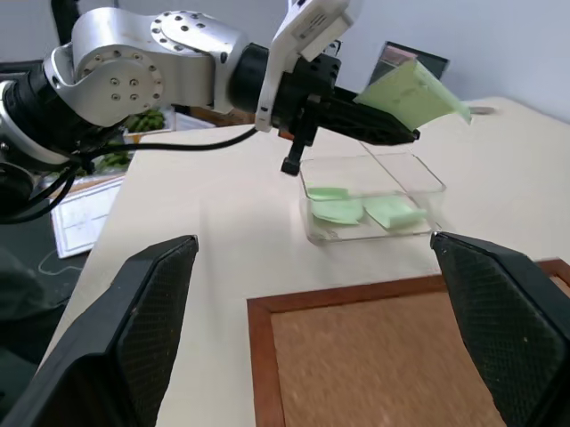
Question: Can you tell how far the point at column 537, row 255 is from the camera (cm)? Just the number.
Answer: 34.4

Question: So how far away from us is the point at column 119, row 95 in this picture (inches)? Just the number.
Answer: 9.3

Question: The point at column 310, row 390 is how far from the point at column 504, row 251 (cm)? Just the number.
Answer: 18.7

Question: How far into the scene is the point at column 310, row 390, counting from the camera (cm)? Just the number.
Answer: 22.8

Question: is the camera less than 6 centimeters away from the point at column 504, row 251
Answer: Nope

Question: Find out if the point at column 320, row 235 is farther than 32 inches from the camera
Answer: Nope

